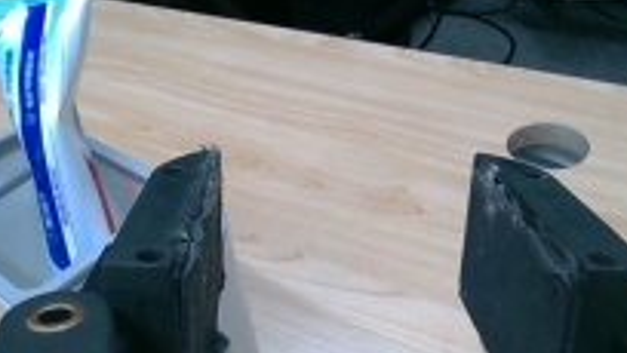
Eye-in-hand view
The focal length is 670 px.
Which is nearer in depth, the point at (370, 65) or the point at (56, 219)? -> The point at (56, 219).
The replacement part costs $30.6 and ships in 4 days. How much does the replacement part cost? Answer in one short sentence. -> The replacement part costs $30.6.
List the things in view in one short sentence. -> In view are two black gripper jaws, a wood-grain tabletop with a round hole, a blue and white package in a pale bin, and some dark cables.
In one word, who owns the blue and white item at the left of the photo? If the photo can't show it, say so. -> Unknown
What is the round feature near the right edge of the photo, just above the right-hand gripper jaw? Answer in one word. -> Hole
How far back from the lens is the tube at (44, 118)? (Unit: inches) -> 9.9 inches.
